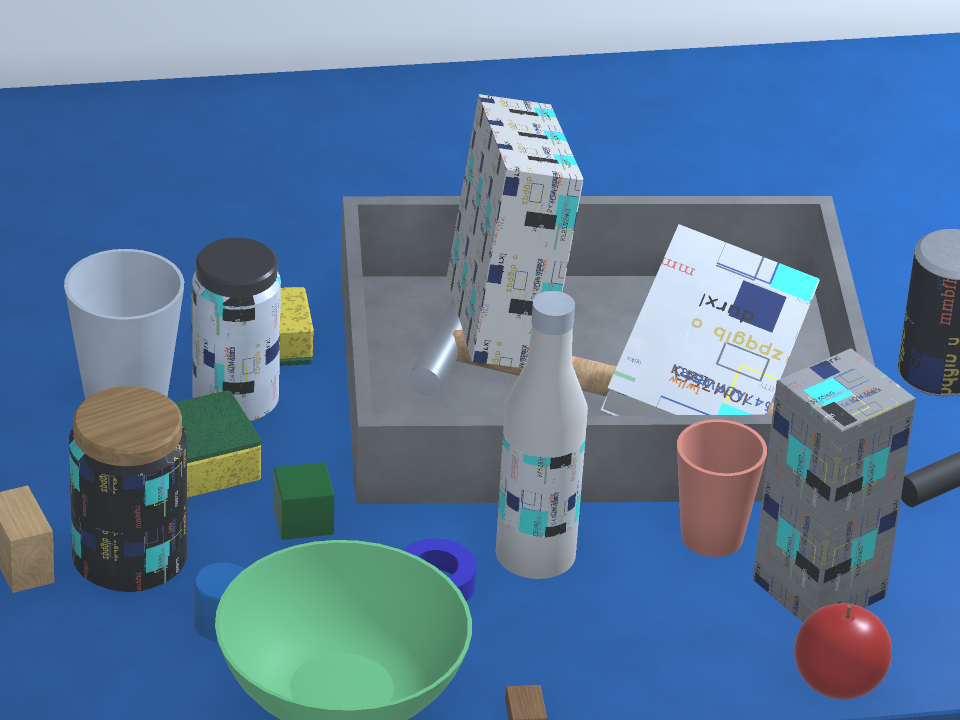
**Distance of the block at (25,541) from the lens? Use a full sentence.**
In camera coordinates, the block at (25,541) has a depth of 2.62 m.

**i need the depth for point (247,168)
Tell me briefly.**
From the lens, point (247,168) is about 3.09 m away.

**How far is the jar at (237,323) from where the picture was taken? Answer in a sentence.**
The distance between the camera and the jar at (237,323) comes out to 2.75 m.

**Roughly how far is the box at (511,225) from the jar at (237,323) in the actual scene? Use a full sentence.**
The vector from the box at (511,225) to the jar at (237,323) has a length of 0.22 m.

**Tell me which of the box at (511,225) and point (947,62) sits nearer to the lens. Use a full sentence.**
Of the box at (511,225) and point (947,62), the shallower in depth is the box at (511,225).

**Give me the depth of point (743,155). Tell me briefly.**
The depth of point (743,155) is 3.14 m.

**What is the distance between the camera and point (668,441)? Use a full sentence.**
Seen from the camera, point (668,441) lies at a depth of 2.73 m.

